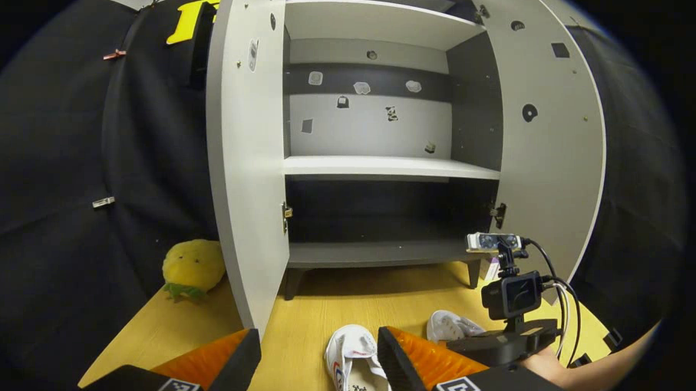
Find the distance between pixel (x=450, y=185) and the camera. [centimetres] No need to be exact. 71 centimetres.
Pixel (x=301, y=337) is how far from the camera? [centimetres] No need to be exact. 37 centimetres.
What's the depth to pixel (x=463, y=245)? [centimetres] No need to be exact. 52 centimetres.
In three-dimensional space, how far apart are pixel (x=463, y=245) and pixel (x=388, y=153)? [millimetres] 364 millimetres.
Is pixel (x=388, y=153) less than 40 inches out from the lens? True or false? True.
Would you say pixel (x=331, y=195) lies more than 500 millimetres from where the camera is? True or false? True.
